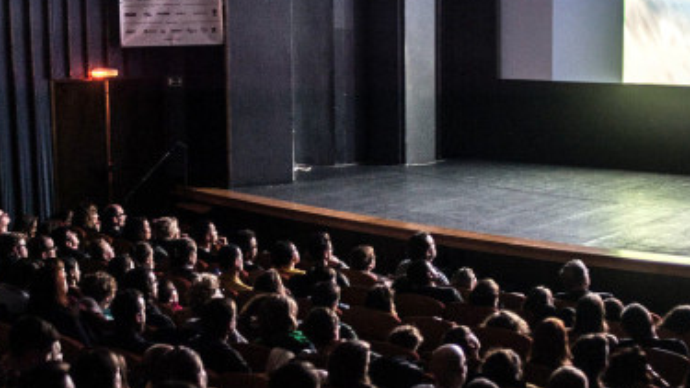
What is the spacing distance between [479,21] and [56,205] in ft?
18.3

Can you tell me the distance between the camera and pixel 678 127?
49.7ft

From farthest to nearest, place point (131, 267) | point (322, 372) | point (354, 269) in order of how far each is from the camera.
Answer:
point (354, 269)
point (131, 267)
point (322, 372)

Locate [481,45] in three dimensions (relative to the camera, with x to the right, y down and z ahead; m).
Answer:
(1.62, -1.77, 16.37)

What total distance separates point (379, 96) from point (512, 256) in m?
6.00

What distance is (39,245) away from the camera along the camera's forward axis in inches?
312

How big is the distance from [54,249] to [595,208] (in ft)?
18.7

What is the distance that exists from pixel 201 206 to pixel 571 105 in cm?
493

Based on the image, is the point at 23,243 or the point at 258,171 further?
the point at 258,171

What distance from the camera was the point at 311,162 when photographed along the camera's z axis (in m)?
15.6

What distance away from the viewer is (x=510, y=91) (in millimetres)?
16330

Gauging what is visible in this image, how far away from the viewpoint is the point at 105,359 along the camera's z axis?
4.26 metres

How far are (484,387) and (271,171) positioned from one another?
9970mm

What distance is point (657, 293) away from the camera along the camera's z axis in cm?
948

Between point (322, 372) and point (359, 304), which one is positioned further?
point (359, 304)

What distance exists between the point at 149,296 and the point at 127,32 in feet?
24.1

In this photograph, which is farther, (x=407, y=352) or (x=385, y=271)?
(x=385, y=271)

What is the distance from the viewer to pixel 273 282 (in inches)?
278

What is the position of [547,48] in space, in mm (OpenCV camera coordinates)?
(2292, -1645, 15628)

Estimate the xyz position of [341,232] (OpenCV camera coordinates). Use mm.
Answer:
(-32, 328, 11540)

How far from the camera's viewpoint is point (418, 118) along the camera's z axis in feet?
52.6

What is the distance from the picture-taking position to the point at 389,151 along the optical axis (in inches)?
627

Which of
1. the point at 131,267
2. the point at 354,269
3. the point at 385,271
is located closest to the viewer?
the point at 131,267
